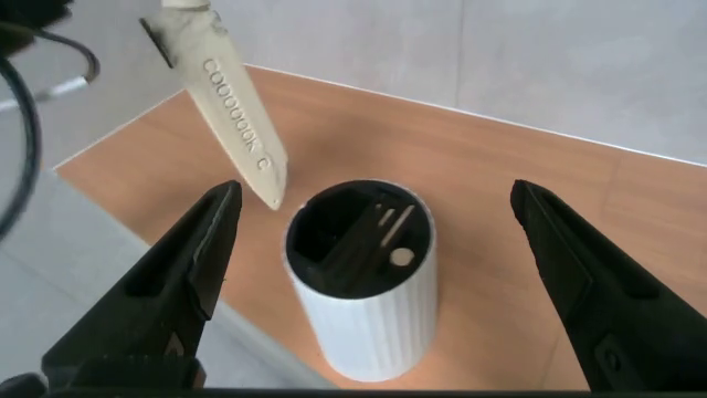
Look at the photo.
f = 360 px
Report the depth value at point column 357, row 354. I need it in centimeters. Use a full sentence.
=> The distance from the camera to point column 357, row 354 is 36.9 cm.
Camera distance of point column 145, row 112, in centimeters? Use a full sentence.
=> From where the picture was taken, point column 145, row 112 is about 101.9 cm away.
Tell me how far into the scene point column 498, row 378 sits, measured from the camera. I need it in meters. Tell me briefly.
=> Point column 498, row 378 sits 0.440 m from the camera.
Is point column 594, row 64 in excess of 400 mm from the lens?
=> Yes
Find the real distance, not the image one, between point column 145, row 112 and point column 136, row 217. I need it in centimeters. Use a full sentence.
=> The actual distance between point column 145, row 112 and point column 136, row 217 is close to 40.1 cm.
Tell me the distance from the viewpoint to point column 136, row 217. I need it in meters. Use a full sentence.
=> The range from the camera to point column 136, row 217 is 0.768 m.
